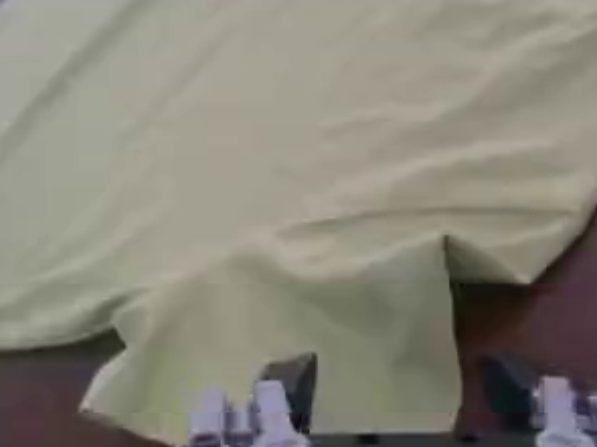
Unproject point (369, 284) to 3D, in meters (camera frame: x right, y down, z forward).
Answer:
(0.027, 0.022, 0.245)

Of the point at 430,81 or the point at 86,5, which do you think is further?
the point at 86,5

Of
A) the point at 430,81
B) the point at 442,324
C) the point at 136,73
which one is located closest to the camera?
the point at 442,324

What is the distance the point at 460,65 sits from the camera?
320 millimetres

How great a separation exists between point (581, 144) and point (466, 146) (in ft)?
0.160

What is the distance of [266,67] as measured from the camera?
0.406 metres

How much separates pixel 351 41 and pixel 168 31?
0.564 feet

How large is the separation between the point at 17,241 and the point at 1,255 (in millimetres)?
12

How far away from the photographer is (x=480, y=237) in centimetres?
25.2

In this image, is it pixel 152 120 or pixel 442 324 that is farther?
pixel 152 120

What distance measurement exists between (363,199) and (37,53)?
0.392 metres

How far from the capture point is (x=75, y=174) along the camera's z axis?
42.6cm

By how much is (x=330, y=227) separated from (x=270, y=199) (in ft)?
0.155

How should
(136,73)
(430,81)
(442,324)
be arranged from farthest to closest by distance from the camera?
(136,73) > (430,81) > (442,324)

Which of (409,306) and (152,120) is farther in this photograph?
(152,120)

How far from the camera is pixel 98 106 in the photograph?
472 millimetres

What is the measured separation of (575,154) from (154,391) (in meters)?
0.195

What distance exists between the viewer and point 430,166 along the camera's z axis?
283 millimetres

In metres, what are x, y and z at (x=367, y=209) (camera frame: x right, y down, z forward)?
(0.031, -0.006, 0.288)

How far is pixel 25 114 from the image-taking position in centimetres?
51.1

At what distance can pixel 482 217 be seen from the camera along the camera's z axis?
0.258 meters

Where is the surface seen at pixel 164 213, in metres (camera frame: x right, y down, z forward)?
(-0.070, -0.006, 0.361)

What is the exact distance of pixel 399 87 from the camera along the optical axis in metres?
0.332
